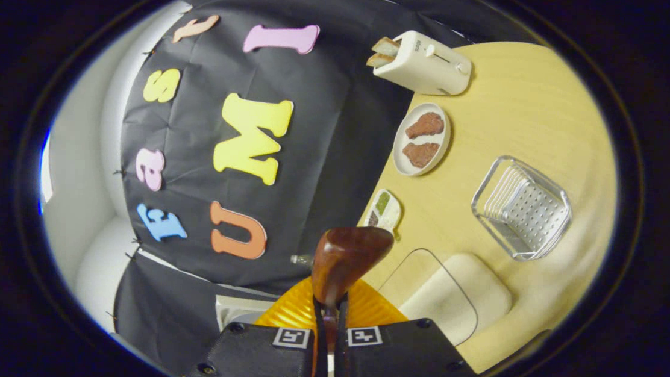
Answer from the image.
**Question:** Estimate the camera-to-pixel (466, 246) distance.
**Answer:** 0.244 m.

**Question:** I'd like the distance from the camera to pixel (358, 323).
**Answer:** 0.073 m.

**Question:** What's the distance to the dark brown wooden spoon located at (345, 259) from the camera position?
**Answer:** 0.075 m.

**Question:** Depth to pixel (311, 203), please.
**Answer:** 0.756 m.

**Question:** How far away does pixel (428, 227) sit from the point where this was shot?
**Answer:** 0.353 m.

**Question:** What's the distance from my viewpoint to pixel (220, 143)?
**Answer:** 0.658 m.

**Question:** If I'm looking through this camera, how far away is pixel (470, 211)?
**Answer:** 0.259 m.

